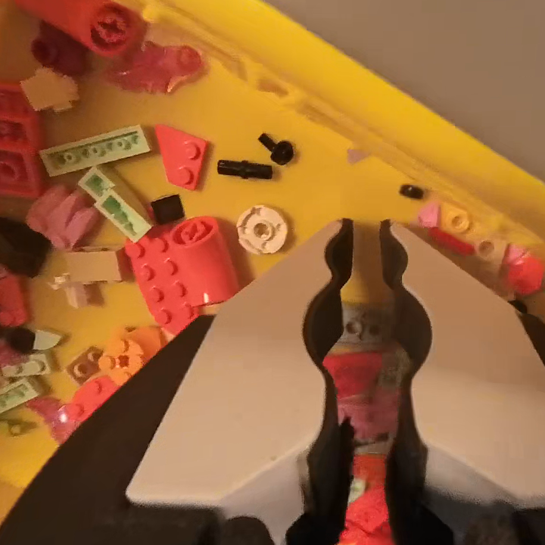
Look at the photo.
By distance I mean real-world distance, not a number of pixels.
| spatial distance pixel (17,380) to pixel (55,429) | 0.022 m. |
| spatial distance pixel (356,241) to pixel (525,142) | 0.063 m. |
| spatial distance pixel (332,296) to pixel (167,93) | 0.089 m. |
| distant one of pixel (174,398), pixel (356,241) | Pixel (356,241). |
